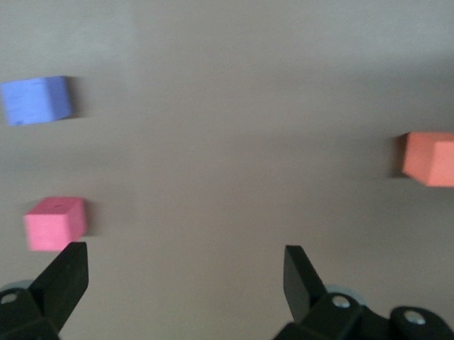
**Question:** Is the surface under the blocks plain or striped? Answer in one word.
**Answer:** Plain

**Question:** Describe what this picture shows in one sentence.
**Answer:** A black gripper's two fingers reach in from the bottom edge over a plain greyish surface holding a blue block, a pink block and an orange-red block.

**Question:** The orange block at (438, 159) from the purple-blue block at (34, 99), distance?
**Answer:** 54.0 centimeters

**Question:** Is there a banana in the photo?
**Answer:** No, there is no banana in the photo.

